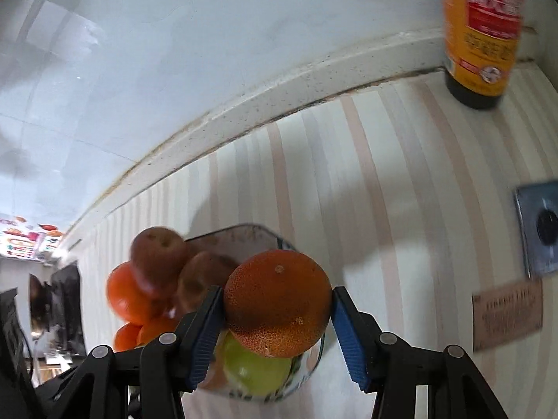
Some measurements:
Which would the camera see as farther away: the orange at pixel (277, 296) or the green fruit?
The green fruit
How wide does the hand have to open to take the orange at pixel (277, 296)? (Unit: cm)
Roughly 4.8 cm
